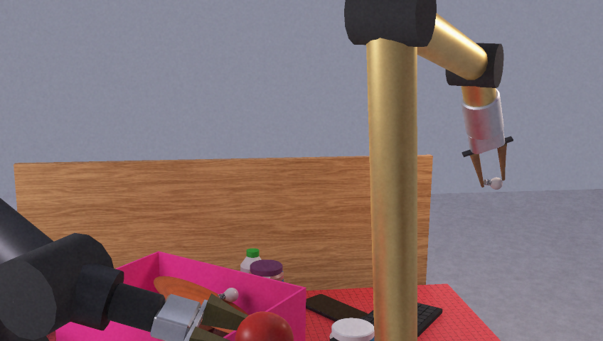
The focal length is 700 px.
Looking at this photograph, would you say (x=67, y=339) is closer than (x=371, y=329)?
No

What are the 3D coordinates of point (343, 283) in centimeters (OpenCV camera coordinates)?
(11.7, 31.3, 193.6)

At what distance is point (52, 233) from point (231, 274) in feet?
1.81

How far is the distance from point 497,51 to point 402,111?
1.491 feet

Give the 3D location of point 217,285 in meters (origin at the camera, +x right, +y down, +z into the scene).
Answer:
(-0.184, 0.253, 1.543)

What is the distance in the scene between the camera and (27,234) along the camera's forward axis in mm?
836

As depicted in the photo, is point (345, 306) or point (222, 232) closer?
point (345, 306)

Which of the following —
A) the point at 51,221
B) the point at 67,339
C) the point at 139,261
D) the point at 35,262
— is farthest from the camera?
the point at 51,221

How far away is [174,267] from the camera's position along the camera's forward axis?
5.260 ft

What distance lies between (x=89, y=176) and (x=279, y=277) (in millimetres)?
577

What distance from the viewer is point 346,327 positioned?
1.24 m

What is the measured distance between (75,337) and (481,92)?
89.5cm

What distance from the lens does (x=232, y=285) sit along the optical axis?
1521mm

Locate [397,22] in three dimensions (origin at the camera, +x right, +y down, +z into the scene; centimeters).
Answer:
(10.3, -16.0, 75.8)

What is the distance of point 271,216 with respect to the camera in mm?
1860

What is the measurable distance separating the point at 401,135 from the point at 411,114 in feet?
0.09

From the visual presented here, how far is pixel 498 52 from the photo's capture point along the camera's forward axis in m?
1.20

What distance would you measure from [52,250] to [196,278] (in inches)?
31.23

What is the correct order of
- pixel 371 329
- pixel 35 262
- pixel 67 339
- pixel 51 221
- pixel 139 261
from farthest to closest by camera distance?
1. pixel 51 221
2. pixel 139 261
3. pixel 67 339
4. pixel 371 329
5. pixel 35 262

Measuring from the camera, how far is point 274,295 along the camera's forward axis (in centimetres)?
146.5

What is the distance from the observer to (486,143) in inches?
52.22

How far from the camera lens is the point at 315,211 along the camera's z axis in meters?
1.88
